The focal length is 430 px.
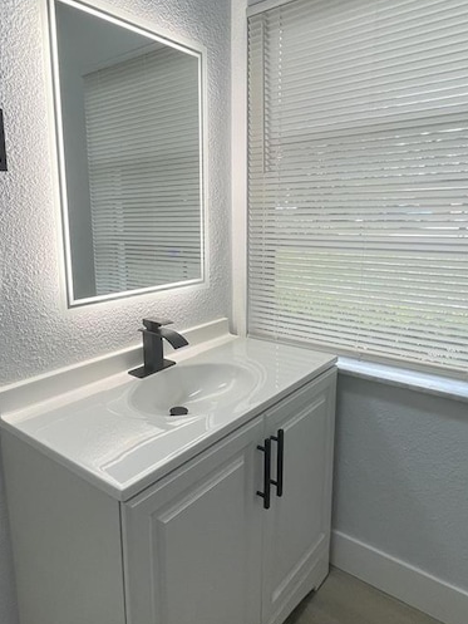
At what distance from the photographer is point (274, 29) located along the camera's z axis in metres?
1.53

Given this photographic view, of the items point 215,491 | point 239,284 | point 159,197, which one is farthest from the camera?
point 239,284

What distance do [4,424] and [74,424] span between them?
18 cm

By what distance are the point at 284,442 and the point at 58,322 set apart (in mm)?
707

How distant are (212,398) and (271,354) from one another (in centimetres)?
32

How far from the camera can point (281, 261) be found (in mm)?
1664

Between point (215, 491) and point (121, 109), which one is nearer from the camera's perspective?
point (215, 491)

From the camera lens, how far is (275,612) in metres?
1.36

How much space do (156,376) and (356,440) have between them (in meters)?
0.76

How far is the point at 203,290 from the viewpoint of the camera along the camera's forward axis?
64.0 inches

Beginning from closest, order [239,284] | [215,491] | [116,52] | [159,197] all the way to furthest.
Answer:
[215,491] → [116,52] → [159,197] → [239,284]

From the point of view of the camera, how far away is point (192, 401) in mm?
1395

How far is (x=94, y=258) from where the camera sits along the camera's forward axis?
1240mm

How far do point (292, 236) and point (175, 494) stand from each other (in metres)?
1.03

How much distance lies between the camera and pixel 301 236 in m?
1.60

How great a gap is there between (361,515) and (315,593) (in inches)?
12.6

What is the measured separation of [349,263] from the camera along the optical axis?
151 centimetres

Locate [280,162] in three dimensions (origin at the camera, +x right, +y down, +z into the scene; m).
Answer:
(0.16, -0.56, 1.60)

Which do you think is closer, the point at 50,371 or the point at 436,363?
the point at 50,371

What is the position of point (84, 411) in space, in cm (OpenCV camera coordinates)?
(-39, 25, 109)

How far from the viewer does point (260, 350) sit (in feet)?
5.19

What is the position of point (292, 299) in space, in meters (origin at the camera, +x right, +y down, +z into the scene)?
(0.22, -0.05, 1.67)

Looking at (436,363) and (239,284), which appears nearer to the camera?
(436,363)
